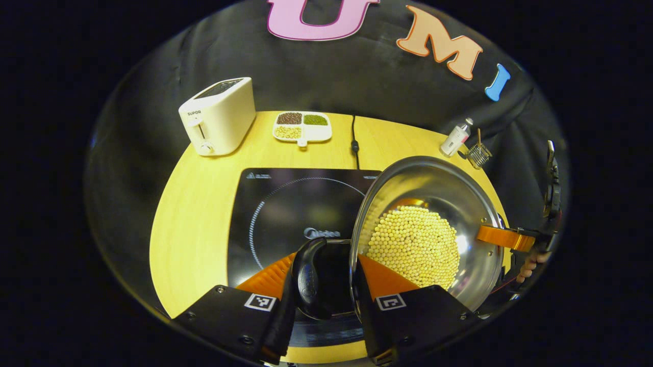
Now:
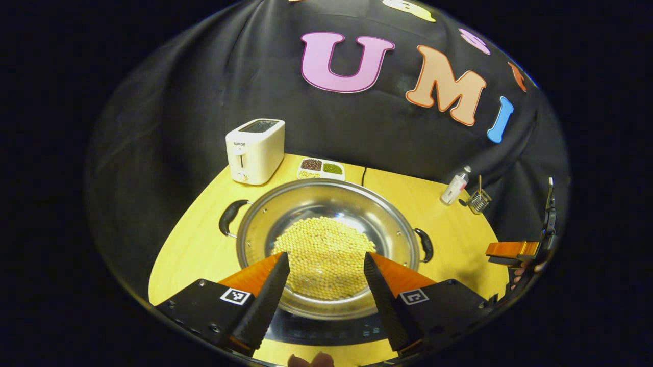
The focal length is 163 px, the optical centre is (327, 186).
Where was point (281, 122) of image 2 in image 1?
[246, 79]
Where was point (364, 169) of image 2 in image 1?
[352, 117]
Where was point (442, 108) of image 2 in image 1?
[438, 59]
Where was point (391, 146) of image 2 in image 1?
[382, 93]
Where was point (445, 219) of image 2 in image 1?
hidden
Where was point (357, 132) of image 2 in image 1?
[341, 79]
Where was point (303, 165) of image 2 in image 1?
[279, 120]
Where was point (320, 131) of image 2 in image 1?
[296, 82]
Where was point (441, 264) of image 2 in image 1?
hidden
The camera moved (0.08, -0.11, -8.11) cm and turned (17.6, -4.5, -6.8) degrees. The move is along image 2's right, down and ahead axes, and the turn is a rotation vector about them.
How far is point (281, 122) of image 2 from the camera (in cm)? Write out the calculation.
In image 1: (246, 79)
Lens distortion: too large to triangulate
Estimated depth ≈ 50.2 cm
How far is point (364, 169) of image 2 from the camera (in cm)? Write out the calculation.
In image 1: (352, 117)
Lens distortion: too large to triangulate
Estimated depth ≈ 64.7 cm
